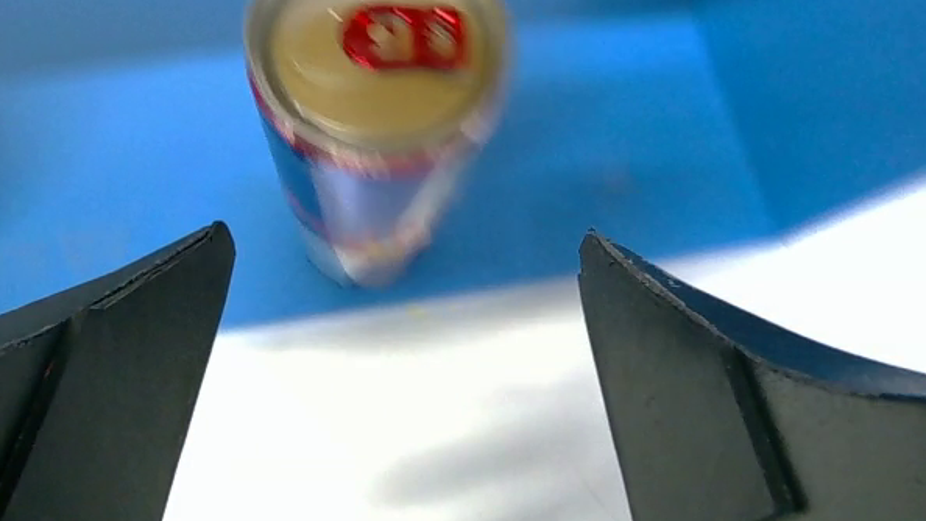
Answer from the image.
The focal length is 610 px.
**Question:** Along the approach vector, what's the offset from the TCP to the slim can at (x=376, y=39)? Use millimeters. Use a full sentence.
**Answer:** The forward offset of the slim can at (x=376, y=39) from the gripper's fingertips along the approach axis is 11 mm.

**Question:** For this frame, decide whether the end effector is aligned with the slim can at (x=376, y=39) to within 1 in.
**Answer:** no

